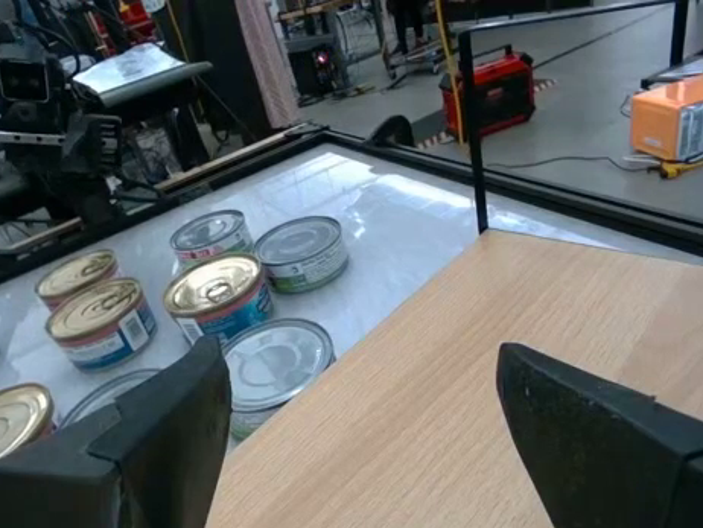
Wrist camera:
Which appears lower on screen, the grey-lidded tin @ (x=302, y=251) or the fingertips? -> The fingertips
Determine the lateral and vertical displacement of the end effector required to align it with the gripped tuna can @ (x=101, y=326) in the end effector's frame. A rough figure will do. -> 19 cm to the left; 12 cm down
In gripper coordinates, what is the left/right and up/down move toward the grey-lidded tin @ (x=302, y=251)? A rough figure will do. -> 3 cm to the left; 8 cm down
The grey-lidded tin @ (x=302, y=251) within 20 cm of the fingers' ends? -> No
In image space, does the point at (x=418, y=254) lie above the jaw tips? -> Yes
